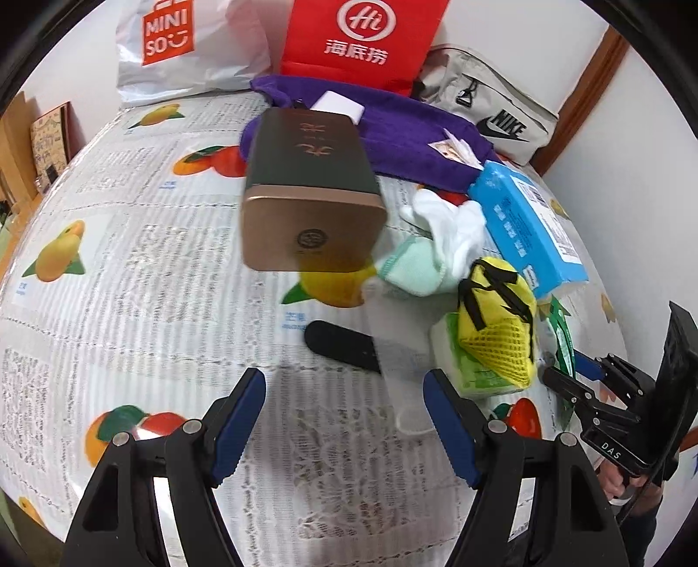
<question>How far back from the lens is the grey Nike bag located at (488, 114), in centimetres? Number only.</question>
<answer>35.1</answer>
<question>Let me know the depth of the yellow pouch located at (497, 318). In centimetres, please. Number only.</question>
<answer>13.6</answer>
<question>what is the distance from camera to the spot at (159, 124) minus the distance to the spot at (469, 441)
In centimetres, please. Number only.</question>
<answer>15.2</answer>
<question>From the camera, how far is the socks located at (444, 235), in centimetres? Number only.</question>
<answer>17.1</answer>
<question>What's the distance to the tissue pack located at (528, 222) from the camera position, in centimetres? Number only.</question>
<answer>20.3</answer>
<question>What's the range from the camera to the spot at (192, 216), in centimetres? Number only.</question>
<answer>17.1</answer>
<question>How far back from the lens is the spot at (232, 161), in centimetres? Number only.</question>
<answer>20.8</answer>
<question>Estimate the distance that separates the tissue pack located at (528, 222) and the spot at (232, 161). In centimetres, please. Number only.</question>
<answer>28.5</answer>
